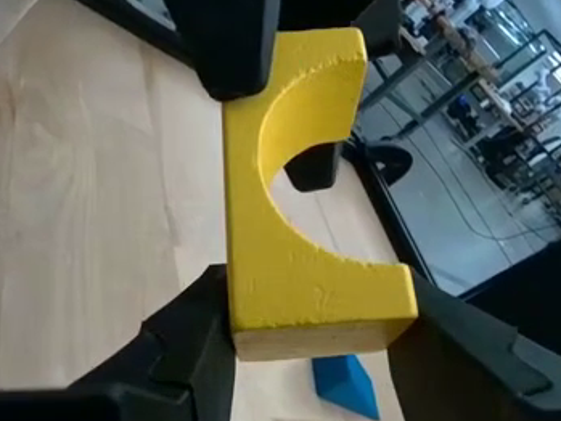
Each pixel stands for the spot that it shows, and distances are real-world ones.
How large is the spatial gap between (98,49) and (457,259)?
3.30 metres

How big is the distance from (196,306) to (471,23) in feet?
12.53

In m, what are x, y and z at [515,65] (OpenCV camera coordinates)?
(1.989, -1.237, 4.453)

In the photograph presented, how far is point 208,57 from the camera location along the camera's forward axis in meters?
0.10

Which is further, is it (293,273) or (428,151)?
(428,151)

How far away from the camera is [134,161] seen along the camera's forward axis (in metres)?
0.32

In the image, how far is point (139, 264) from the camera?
27.4 centimetres

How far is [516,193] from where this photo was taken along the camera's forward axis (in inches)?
178.23

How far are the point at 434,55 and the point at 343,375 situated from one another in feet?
11.97

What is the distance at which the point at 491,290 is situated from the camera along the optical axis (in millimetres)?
1506

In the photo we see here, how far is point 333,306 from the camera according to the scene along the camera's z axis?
84 mm

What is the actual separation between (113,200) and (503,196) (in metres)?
4.64

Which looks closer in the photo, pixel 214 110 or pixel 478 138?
pixel 214 110

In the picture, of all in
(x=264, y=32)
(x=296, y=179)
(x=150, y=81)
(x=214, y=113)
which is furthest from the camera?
(x=214, y=113)

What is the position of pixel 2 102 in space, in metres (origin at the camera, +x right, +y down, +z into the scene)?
(-0.147, -0.057, 0.270)

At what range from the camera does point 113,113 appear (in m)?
0.34

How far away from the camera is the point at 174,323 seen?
7.7cm

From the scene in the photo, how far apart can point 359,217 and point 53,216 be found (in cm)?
34.9

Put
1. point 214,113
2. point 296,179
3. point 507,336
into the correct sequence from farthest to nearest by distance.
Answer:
point 214,113
point 296,179
point 507,336

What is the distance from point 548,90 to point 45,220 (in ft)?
15.98

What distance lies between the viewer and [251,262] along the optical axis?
8.6 cm

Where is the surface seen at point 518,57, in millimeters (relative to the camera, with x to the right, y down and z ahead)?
(2008, -1300, 4432)
